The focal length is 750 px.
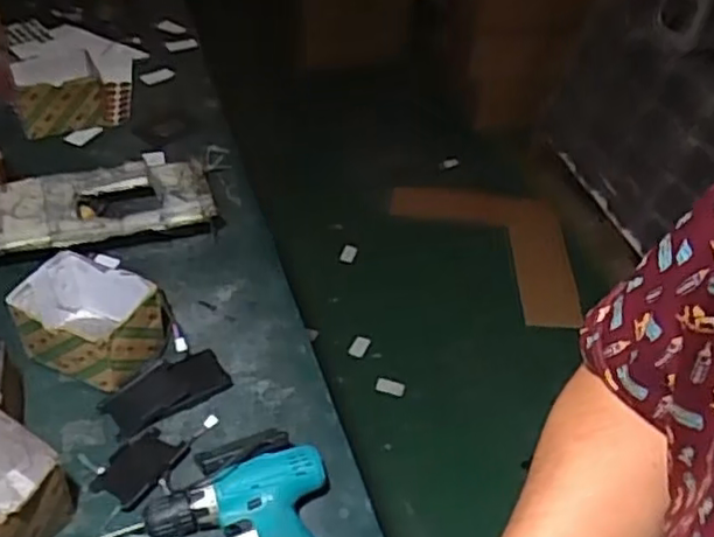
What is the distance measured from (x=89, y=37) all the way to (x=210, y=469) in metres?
1.042

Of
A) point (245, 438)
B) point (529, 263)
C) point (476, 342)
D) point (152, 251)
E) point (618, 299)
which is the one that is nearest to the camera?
point (618, 299)

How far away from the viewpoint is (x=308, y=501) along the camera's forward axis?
0.803m

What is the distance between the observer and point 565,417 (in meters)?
0.445

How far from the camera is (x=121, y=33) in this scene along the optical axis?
158.4 cm

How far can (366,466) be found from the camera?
5.539 ft

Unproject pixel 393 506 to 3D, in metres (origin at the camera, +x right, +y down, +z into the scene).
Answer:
(0.079, 0.512, 1.613)

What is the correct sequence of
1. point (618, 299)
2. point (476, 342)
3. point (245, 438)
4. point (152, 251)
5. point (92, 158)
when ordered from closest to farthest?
point (618, 299) → point (245, 438) → point (152, 251) → point (92, 158) → point (476, 342)

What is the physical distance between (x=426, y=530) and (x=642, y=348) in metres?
1.283

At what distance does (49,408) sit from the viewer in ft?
2.972

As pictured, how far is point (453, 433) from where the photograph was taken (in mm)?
1814

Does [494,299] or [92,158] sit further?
[494,299]

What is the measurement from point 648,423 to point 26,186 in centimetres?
91.5

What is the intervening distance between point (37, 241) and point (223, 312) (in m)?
0.262

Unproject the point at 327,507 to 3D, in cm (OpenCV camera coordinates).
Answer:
(-3.2, 25.7, 80.6)

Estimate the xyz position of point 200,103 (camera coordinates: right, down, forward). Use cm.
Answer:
(-28.7, -30.2, 136.8)

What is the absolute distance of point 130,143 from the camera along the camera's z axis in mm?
1267

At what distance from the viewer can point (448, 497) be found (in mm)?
1663

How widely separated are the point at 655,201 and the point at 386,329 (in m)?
0.878

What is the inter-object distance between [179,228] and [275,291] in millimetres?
167

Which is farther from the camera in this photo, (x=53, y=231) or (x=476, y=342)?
(x=476, y=342)

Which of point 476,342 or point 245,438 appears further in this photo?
point 476,342

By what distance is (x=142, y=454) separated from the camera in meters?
0.839
